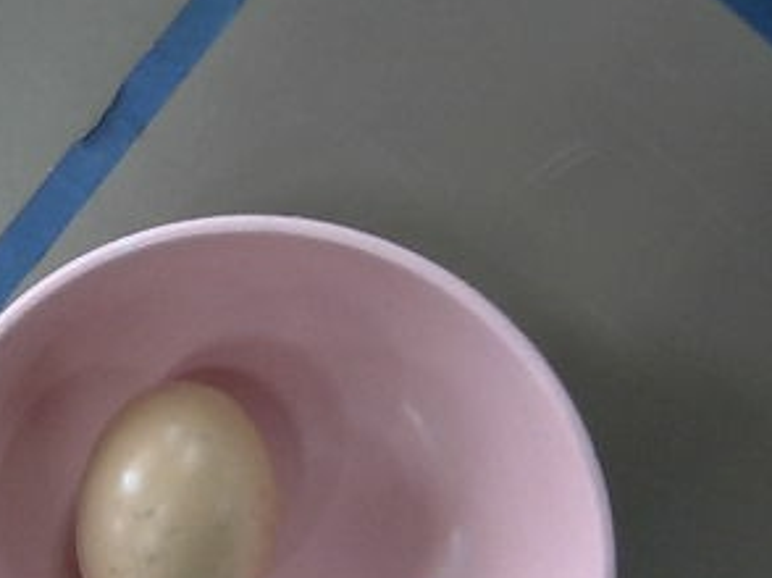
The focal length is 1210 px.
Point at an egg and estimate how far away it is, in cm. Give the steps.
Pixel: (179, 476)
Opposite edges: (77, 518), (277, 518)
Size in the image = 277 - 77 = 200 px
True size ~ 4.4 cm
Depth = focal length * true size / size in the image = 1210 * 4.4 / 200 = 26.6 cm
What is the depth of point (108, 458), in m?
0.265
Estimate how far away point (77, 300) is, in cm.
23.2
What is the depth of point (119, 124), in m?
0.274
